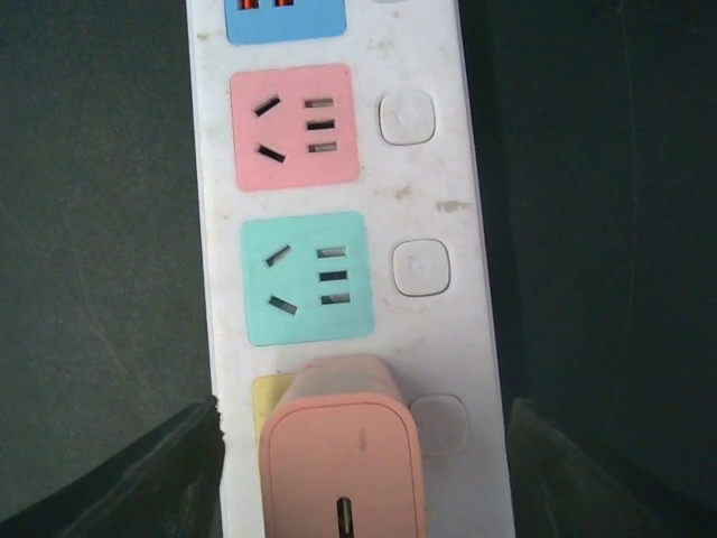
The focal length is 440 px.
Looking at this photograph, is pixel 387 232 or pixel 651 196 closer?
pixel 387 232

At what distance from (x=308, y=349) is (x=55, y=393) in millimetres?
95

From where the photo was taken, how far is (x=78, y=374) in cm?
14.6

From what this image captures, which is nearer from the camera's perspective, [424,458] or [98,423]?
[424,458]

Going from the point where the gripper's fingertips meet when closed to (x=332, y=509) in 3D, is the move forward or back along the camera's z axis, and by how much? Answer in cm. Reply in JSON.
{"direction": "back", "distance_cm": 2.3}

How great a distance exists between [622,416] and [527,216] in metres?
0.073

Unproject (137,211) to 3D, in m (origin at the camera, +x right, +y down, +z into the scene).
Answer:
(-0.074, -0.020, 0.149)

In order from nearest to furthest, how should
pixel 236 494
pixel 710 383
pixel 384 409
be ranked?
pixel 384 409
pixel 236 494
pixel 710 383

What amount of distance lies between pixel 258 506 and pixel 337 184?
0.088 meters

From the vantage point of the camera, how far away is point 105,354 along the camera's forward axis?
5.76 inches

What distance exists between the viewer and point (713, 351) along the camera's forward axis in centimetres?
14.5

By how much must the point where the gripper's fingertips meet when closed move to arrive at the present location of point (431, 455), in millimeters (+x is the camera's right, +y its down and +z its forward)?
(18, 16, 20)

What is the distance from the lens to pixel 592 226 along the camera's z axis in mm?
148

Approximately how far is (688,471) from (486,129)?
5.18 inches

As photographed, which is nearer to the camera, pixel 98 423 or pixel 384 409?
pixel 384 409

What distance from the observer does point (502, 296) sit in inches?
5.77

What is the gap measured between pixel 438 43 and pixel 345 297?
7.6 centimetres

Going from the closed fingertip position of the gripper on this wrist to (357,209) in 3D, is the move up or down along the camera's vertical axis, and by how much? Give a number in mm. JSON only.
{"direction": "up", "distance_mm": 50}

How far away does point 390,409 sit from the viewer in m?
0.073

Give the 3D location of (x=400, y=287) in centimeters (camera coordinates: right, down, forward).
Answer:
(1.2, 0.5, 11.8)

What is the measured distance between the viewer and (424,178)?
4.70 inches

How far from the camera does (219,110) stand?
0.394ft

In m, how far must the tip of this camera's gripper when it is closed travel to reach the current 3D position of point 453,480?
0.037

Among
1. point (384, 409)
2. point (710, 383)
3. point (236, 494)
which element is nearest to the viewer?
point (384, 409)

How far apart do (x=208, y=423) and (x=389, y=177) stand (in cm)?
7.5

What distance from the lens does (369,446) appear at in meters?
0.073

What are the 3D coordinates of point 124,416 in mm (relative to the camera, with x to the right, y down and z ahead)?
(-76, 49, 145)
